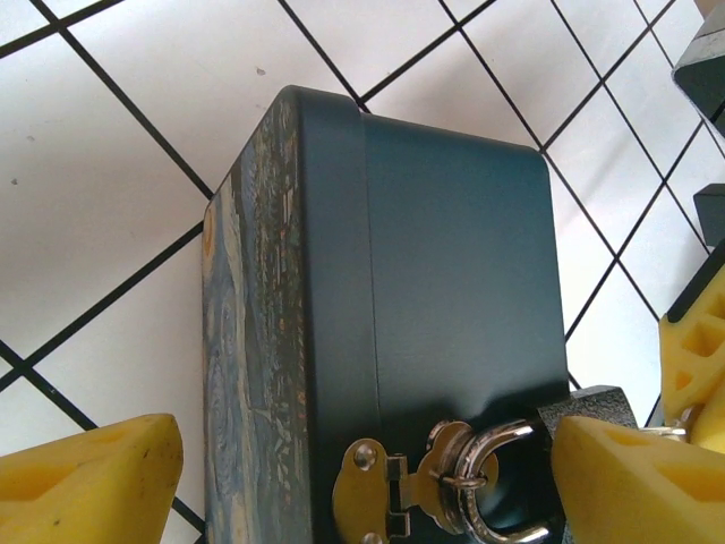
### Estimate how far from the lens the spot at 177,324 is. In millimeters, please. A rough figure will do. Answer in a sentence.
Along the camera's viewing axis, the spot at 177,324 is 194 mm out.

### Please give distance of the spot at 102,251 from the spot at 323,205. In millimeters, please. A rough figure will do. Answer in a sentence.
Measured in 3D, the distance from the spot at 102,251 to the spot at 323,205 is 137 mm.

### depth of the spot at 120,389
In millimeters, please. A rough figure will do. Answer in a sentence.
Measured from the camera, the spot at 120,389 is 181 mm away.

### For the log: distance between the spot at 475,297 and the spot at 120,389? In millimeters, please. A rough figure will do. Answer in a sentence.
The estimated distance from the spot at 120,389 to the spot at 475,297 is 152 mm.

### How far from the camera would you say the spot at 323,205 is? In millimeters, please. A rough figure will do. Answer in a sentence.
Looking through the camera, the spot at 323,205 is about 90 mm away.

